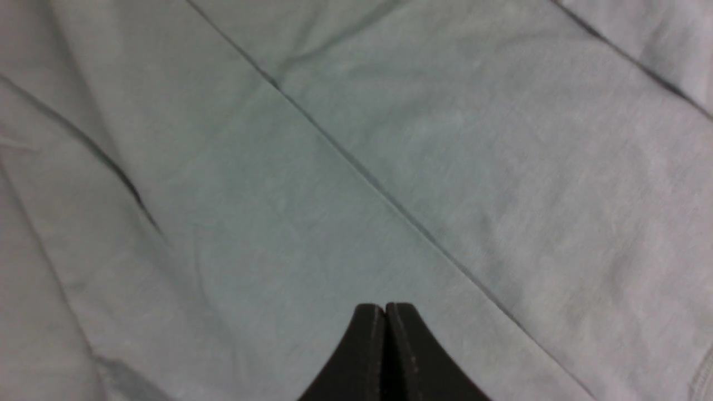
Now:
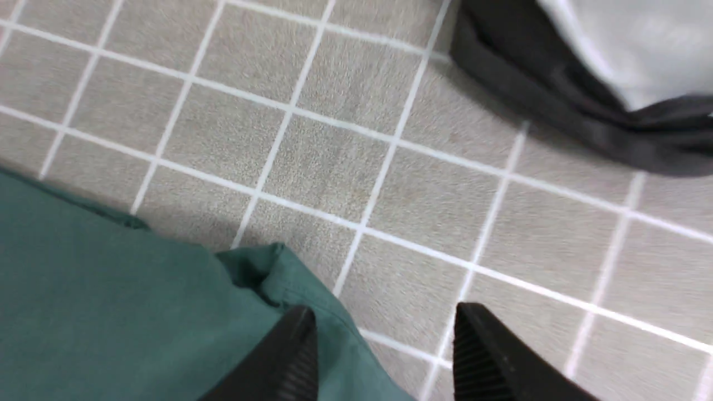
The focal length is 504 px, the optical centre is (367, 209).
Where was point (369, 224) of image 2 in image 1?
out of view
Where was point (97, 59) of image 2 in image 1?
out of view
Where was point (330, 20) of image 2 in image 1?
out of view
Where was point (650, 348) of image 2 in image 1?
out of view
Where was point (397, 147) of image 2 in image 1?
out of view
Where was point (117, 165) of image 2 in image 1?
out of view
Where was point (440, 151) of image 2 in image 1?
out of view
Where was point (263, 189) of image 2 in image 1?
out of view
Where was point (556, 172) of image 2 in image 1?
out of view
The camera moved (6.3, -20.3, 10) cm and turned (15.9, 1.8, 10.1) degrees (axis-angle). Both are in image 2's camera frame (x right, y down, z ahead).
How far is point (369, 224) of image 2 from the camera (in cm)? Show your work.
In image 1: out of view, so can't triangulate
Depth by eye ≈ 22.0 cm
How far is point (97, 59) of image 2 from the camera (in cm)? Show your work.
In image 1: out of view, so can't triangulate
Depth by eye ≈ 25.0 cm
